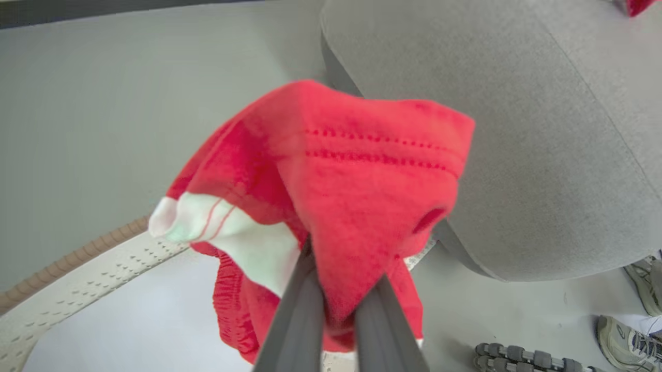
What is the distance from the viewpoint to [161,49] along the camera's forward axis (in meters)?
0.397

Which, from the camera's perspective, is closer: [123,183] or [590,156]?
[590,156]

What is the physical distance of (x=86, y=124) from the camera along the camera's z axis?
0.320 m

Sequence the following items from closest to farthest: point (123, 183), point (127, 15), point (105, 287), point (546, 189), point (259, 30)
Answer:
point (105, 287) → point (546, 189) → point (123, 183) → point (127, 15) → point (259, 30)

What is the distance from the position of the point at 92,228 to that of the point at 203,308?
167mm

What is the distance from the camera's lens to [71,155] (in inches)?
11.87

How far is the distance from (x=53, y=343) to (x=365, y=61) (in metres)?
0.469

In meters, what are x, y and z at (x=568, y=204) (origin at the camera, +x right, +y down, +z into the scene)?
(0.252, 0.027, 0.255)

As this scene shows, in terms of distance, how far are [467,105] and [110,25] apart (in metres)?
0.534

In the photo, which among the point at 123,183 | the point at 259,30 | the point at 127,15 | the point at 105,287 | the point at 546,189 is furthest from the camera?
the point at 259,30

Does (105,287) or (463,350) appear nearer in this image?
(105,287)

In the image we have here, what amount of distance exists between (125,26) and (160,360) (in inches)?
18.65

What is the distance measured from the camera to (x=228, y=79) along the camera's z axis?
0.425 meters

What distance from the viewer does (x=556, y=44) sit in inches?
9.18

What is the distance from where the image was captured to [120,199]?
0.307 meters

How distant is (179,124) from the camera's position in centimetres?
36.7

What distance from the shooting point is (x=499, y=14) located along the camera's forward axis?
247mm

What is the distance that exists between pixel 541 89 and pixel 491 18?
0.287 ft

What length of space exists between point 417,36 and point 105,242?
0.370m

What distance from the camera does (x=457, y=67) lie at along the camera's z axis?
28.4 cm

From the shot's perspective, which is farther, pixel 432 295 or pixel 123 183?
pixel 432 295

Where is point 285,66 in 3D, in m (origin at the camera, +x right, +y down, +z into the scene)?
(-0.082, -0.214, 0.480)

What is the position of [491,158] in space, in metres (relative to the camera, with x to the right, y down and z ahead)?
(0.191, -0.024, 0.294)
